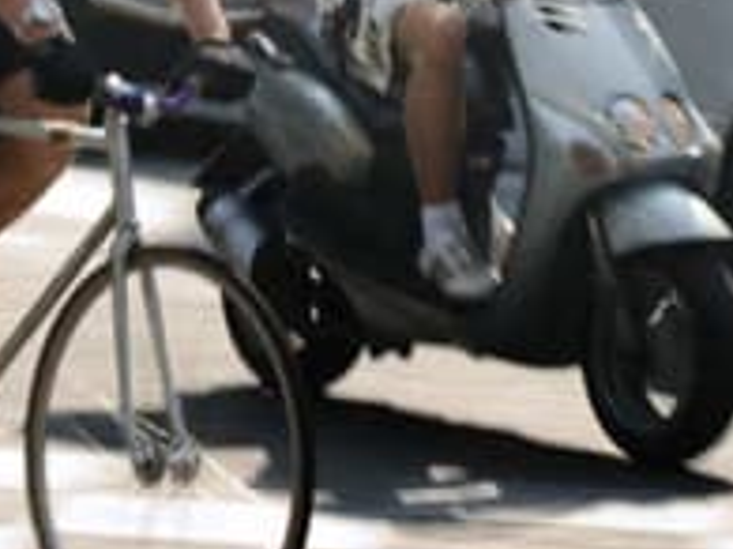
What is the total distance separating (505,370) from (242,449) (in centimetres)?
342

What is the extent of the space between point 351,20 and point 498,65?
388 mm

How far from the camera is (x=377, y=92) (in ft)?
30.8

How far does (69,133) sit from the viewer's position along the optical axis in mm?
6930

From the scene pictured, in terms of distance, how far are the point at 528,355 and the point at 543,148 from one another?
1.46 ft

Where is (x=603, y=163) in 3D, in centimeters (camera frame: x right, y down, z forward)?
(49, -23, 907)

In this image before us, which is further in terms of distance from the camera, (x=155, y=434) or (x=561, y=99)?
(x=561, y=99)

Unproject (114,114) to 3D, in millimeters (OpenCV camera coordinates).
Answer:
(-392, -249, 6750)

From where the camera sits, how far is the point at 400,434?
9322mm

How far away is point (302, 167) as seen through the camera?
9.34 meters

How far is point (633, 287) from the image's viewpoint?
8978 mm

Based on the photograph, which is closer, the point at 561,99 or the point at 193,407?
the point at 193,407

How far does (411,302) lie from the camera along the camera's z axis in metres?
9.26

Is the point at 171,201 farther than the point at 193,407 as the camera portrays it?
Yes

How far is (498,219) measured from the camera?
9207 millimetres

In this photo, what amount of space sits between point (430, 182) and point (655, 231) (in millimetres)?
558

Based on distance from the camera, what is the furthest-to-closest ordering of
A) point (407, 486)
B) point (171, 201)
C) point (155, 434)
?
point (171, 201), point (407, 486), point (155, 434)

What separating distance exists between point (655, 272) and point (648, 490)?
0.47 metres

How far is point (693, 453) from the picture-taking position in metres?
8.91

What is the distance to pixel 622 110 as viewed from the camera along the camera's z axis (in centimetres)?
911

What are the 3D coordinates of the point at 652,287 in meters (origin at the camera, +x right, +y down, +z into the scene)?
(0.59, 0.03, 8.96)

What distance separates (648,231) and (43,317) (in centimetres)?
226

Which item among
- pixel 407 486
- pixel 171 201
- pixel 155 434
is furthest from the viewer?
pixel 171 201
